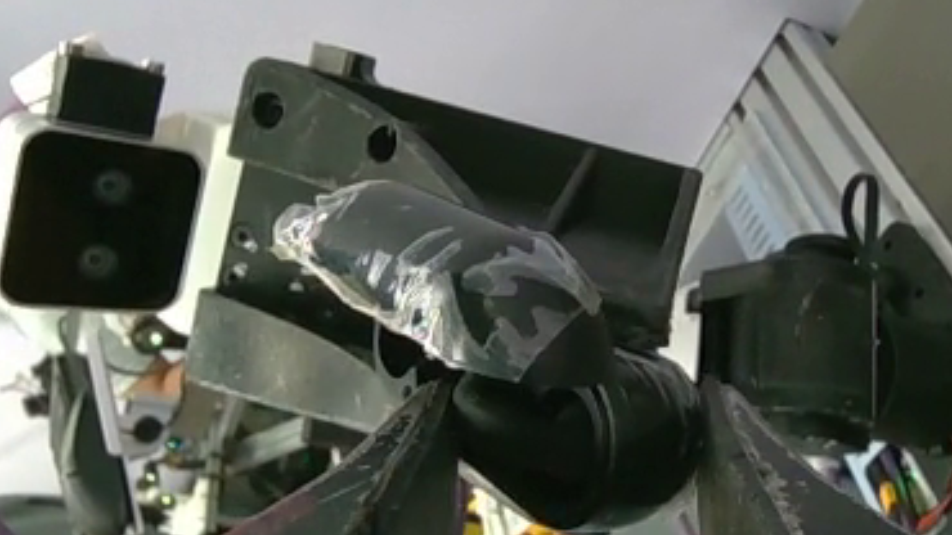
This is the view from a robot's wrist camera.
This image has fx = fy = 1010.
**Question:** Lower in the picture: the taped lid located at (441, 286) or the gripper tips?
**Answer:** The gripper tips.

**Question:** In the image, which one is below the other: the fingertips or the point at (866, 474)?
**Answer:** The point at (866, 474).

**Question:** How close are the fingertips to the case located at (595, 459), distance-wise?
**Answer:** Approx. 0.8 inches.

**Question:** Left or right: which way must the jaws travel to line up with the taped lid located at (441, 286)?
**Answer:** Left.

